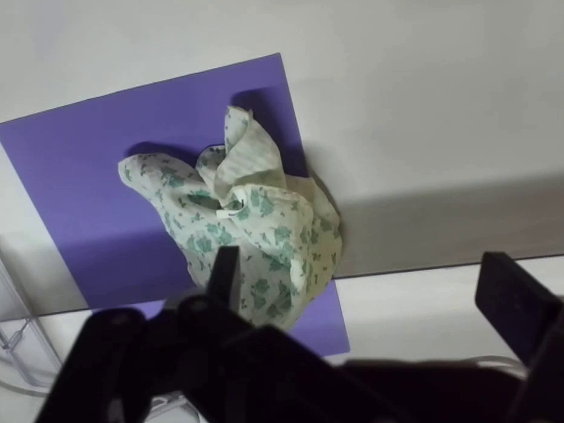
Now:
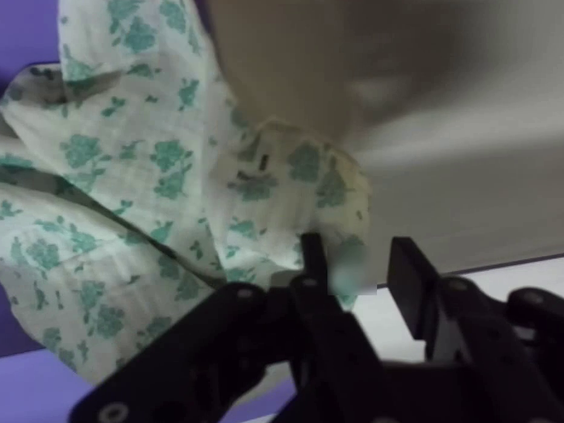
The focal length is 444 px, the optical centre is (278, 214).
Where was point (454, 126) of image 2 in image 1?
[437, 173]
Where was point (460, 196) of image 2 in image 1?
[447, 215]
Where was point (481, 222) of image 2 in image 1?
[464, 232]
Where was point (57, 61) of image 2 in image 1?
[222, 144]
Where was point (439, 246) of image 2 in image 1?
[437, 247]
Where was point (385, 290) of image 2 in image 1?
[402, 274]
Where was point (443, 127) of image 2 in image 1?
[430, 174]
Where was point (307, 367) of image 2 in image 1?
on the gripper
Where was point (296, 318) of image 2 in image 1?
on the gripper
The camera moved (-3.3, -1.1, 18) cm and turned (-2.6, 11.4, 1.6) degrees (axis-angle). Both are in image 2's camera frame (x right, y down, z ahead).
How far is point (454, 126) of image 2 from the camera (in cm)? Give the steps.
In image 1: (437, 173)
Lens distortion: small
Without the rotation = (437, 173) rotated by (2.6, -11.4, -1.6) degrees = (342, 152)
Disparity in x = 342 − 454 = -112 px
Pixels from centre = 342 − 278 = 64 px
Depth = (focal length × move right − pixels from centre × move ahead) ÷ disparity = (444 × (-3.3) − 64 × 18) ÷ (-112) = (-1465.2 − 1152) ÷ (-112) = -2617.2 ÷ (-112) = 23.4 cm
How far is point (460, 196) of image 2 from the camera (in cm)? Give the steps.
In image 1: (447, 215)
Lens distortion: small
Without the rotation = (447, 215) rotated by (2.6, -11.4, -1.6) degrees = (352, 192)
Disparity in x = 352 − 460 = -108 px
Pixels from centre = 352 − 278 = 74 px
Depth = (focal length × move right − pixels from centre × move ahead) ÷ disparity = (444 × (-3.3) − 74 × 18) ÷ (-108) = (-1465.2 − 1332) ÷ (-108) = -2797.2 ÷ (-108) = 25.9 cm
